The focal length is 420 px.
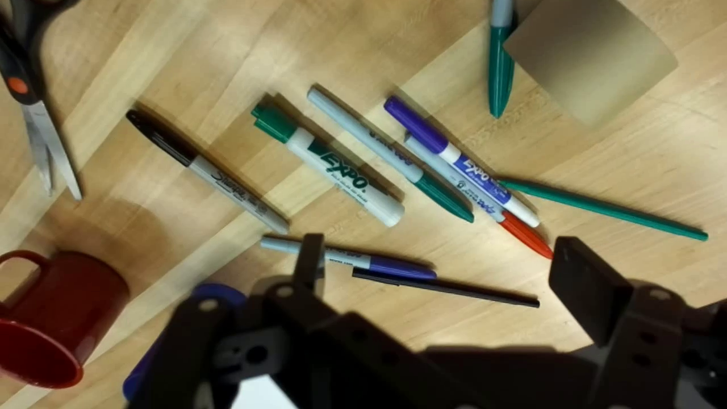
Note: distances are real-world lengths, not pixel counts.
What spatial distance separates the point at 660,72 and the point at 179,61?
26.0 centimetres

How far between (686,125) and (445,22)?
0.155 m

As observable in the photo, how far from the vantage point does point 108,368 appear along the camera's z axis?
484 mm

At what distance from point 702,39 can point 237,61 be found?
0.851 feet

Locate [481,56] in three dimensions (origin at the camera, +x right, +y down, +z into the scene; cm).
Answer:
(6.8, -8.5, 24.0)

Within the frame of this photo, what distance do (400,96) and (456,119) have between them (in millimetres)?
39

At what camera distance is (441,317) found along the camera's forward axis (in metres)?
0.365

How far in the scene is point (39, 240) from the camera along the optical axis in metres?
0.370

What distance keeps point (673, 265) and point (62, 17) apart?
439 millimetres

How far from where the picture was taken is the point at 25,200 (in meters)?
0.344

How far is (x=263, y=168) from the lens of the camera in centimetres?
30.1

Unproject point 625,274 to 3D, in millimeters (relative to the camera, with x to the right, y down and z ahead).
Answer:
(196, 53, 313)

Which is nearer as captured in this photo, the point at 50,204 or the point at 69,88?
the point at 69,88

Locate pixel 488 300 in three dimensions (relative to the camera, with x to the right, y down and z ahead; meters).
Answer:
(0.103, 0.080, 0.345)

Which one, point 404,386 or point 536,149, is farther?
point 536,149

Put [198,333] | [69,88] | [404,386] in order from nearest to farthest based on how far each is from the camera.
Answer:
1. [404,386]
2. [198,333]
3. [69,88]

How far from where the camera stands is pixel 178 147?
0.944 ft

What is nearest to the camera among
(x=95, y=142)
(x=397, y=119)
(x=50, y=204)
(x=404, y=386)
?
(x=404, y=386)

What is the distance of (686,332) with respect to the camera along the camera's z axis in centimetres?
10.8

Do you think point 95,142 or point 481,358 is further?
point 95,142

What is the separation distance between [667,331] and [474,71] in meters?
0.186

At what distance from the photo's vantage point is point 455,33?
234 mm

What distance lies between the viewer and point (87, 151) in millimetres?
309
